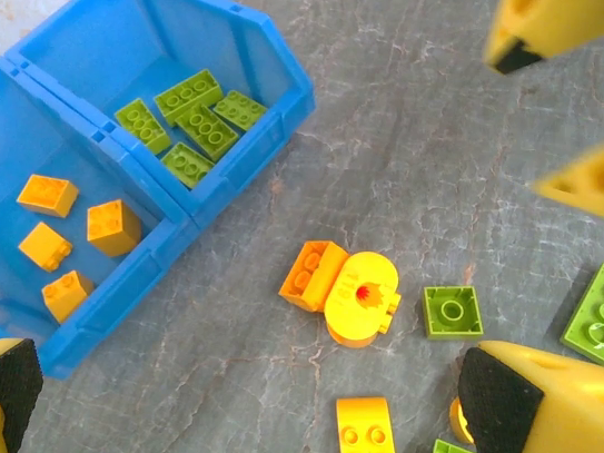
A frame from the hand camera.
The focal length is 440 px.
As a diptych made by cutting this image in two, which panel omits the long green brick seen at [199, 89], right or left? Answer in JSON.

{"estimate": "right"}

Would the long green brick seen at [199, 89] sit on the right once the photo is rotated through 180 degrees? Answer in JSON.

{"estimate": "yes"}

